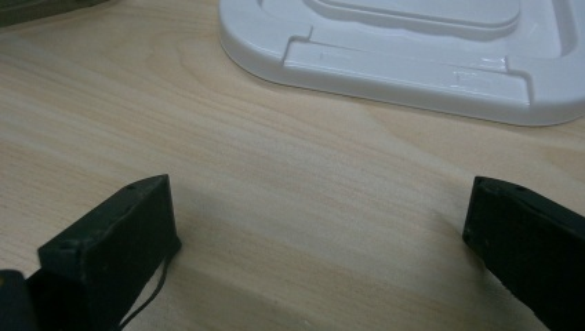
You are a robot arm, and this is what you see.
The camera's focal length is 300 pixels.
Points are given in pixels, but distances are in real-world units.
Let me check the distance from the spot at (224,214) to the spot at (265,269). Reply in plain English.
Roughly 0.9 inches in a straight line.
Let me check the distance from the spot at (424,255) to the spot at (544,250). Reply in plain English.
Roughly 1.4 inches in a straight line.
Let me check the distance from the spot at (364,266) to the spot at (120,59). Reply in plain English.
Roughly 5.3 inches in a straight line.
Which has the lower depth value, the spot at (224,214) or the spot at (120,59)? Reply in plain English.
It's the spot at (224,214).
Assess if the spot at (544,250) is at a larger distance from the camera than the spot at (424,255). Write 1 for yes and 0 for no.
0
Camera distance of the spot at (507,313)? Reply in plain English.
Somewhere near 3.4 inches.
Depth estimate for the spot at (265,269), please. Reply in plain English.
Close to 3.6 inches.
